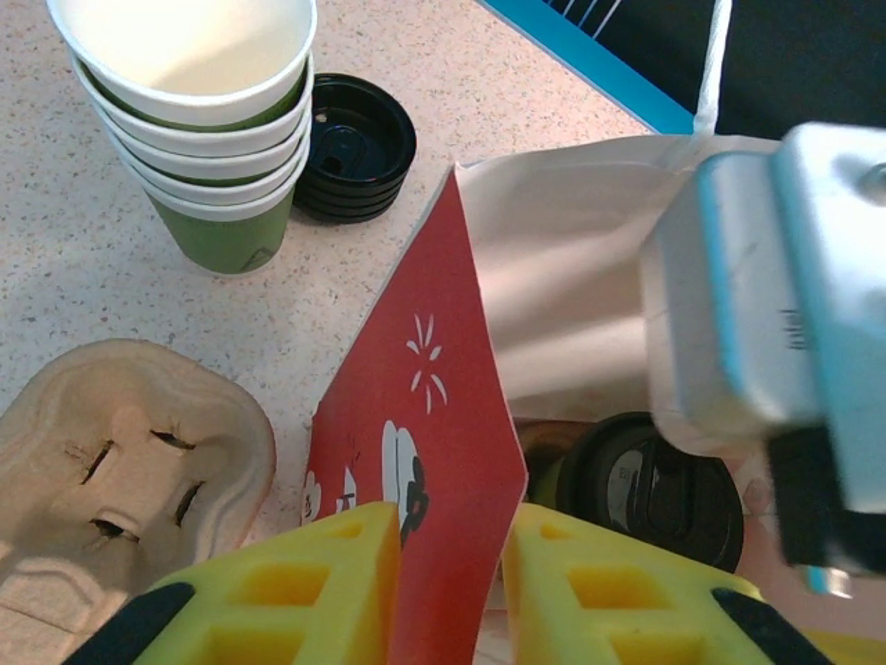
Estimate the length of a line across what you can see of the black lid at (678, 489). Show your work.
Physical size ≈ 8.6 cm
Opposite edges: (571, 450), (740, 512)
Size in the image = √((740 - 571)² + (512 - 450)²) = 180 px
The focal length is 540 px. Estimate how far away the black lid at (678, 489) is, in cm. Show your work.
Depth = focal length · physical size / size in the image = 540 · 8.6 / 180 = 25.8 cm
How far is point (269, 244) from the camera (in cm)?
31.3
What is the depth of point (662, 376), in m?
0.080
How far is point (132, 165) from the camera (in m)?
0.234
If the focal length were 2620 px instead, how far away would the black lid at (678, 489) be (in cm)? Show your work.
Depth = focal length · physical size / size in the image = 2620 · 8.6 / 180 = 125.2 cm
